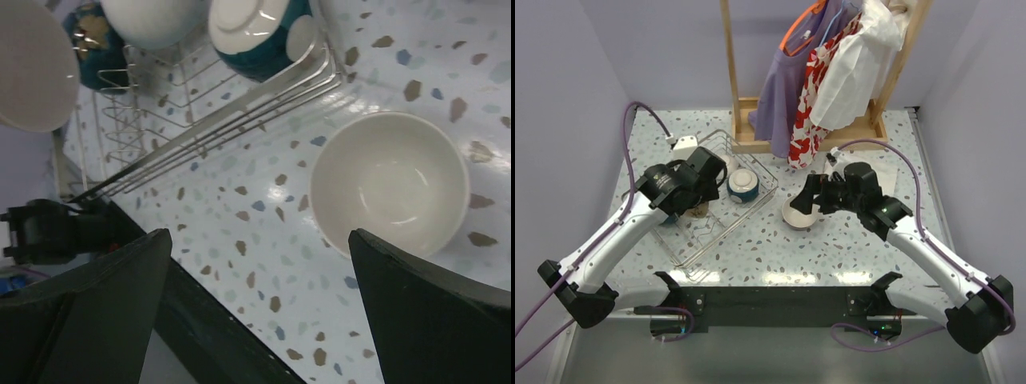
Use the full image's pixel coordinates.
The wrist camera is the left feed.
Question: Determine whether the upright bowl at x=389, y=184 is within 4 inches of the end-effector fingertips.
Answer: No.

